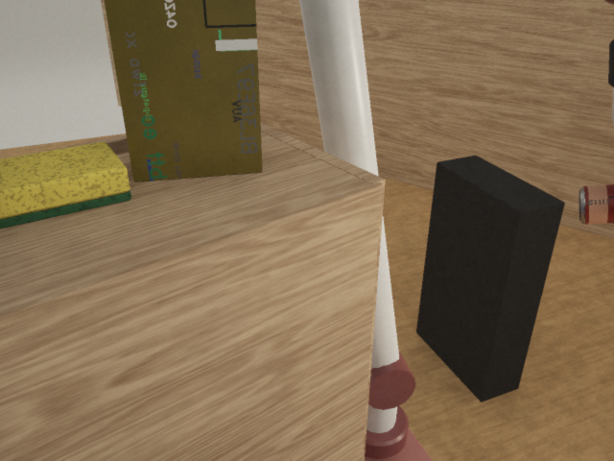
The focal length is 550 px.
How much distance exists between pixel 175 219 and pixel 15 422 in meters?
0.143

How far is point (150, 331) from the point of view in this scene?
12.83 inches

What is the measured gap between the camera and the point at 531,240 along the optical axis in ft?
5.948

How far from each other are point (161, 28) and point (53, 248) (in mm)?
155

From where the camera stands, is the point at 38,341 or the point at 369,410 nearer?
the point at 38,341

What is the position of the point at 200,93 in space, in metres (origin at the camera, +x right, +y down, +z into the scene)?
(-0.074, -0.094, 0.383)

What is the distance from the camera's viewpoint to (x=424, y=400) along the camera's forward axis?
84.24 inches

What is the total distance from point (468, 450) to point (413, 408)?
249mm

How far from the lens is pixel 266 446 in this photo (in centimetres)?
44.0

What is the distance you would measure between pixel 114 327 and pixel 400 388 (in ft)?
1.749

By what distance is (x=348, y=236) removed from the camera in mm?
403

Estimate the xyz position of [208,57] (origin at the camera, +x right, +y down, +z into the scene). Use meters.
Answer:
(-0.066, -0.116, 0.372)

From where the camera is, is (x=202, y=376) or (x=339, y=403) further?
(x=339, y=403)

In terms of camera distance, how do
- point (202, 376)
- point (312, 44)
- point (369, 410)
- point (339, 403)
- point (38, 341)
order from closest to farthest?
point (38, 341) < point (202, 376) < point (339, 403) < point (312, 44) < point (369, 410)

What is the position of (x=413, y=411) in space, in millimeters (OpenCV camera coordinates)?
(404, 682, 2093)

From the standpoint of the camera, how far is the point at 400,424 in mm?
828

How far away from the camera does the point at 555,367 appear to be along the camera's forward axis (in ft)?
7.551

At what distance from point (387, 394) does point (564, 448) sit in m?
1.529

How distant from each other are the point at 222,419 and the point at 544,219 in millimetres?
1630

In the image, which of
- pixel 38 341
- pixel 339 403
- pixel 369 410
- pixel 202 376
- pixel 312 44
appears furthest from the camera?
pixel 369 410

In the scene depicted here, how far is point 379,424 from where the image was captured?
80.3 centimetres

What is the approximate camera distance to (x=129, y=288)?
30.5 centimetres

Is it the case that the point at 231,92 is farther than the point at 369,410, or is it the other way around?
the point at 369,410
